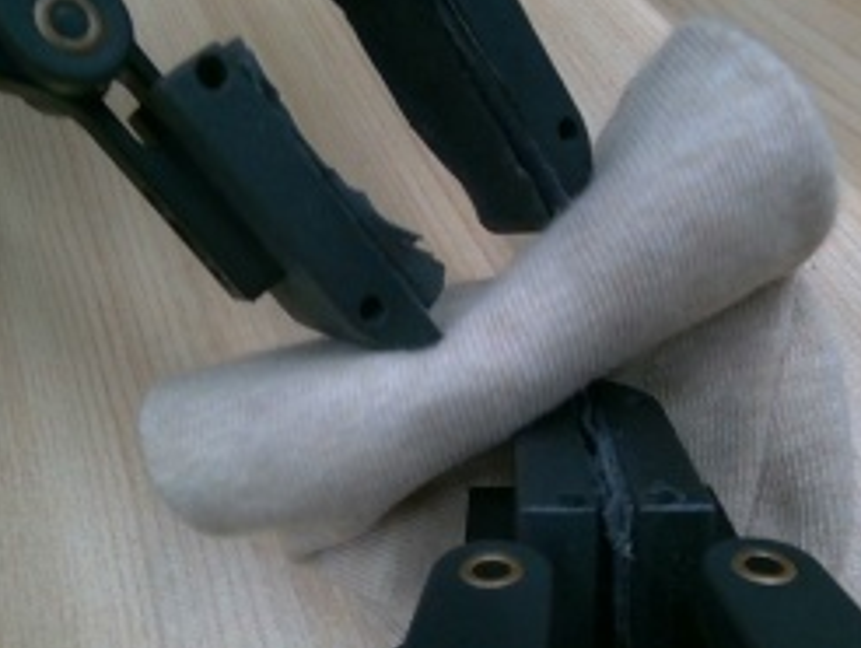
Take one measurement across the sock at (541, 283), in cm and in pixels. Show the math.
Real span: about 8.0 cm
Edges: (191, 522), (810, 100)
Span in the image = sqrt((810 - 191)^2 + (522 - 100)^2) = 749 px
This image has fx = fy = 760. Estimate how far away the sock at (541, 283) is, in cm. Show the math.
Distance from the camera = focal length * real span / span in the image = 760 * 8.0 / 749 = 8.1 cm
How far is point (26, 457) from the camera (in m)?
0.14
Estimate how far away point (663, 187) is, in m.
0.08
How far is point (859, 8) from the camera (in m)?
0.17
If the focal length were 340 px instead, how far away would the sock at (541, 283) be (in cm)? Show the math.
Distance from the camera = focal length * real span / span in the image = 340 * 8.0 / 749 = 3.6 cm
